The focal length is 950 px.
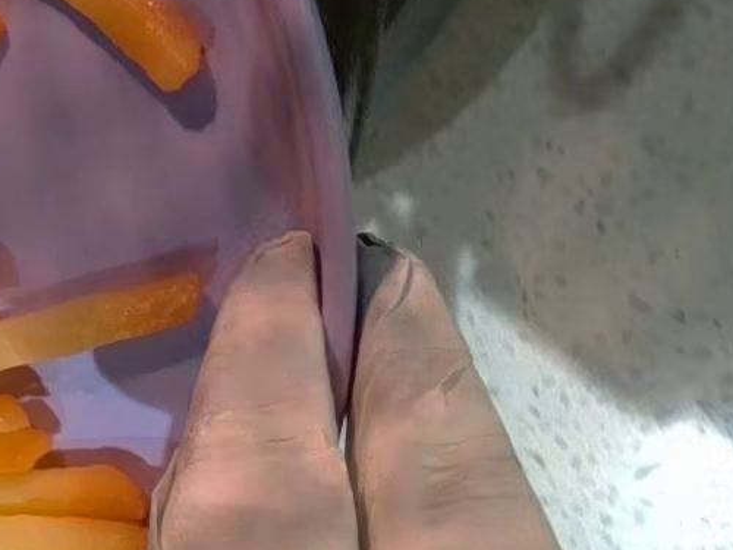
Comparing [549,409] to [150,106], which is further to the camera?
[549,409]

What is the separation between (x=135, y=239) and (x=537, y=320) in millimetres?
92

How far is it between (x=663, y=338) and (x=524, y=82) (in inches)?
2.32

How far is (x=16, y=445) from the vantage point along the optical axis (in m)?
0.164

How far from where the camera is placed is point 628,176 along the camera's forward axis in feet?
0.632

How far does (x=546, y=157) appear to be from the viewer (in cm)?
19.8

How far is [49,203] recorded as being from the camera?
16.5 centimetres

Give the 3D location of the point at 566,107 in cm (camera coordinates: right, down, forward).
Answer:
(3.8, -3.3, 19.4)

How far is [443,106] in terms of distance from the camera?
0.203 meters

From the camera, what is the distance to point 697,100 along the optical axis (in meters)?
0.184

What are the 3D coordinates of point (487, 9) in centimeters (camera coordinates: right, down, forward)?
(2.3, -5.3, 19.5)

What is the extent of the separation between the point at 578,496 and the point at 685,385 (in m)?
0.036

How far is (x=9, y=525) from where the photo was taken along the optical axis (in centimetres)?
15.8

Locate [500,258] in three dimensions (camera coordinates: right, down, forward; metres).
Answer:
(0.028, -0.003, 0.207)

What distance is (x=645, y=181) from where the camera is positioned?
19.2 centimetres

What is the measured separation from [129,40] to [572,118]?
0.302 ft

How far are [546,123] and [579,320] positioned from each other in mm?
42

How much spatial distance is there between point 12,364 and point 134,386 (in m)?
0.023

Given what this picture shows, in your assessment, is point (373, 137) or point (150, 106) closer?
point (150, 106)

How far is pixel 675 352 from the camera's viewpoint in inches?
7.86
